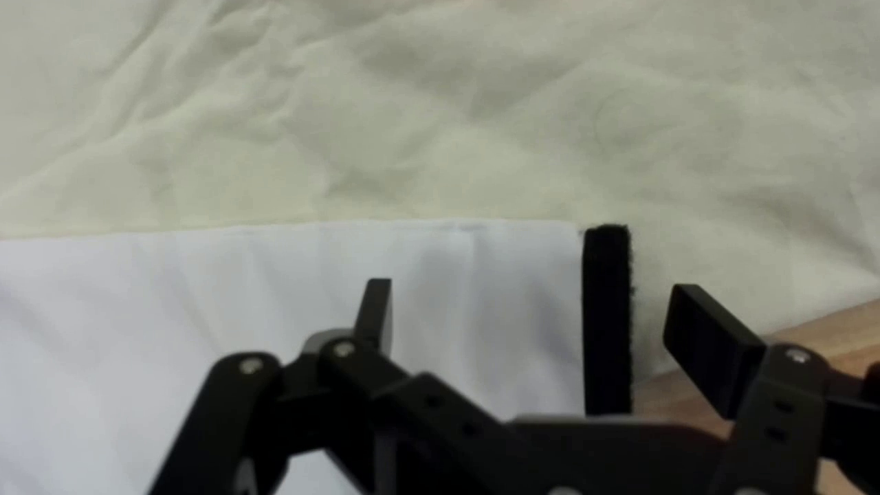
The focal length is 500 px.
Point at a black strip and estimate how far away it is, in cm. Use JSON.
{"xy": [608, 320], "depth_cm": 16.3}
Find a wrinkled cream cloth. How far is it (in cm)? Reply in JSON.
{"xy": [441, 124], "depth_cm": 18.5}
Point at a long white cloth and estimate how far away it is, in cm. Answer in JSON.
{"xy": [289, 295], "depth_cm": 20.1}
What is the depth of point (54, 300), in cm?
22.5
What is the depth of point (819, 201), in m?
0.152
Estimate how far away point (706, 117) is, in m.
0.160
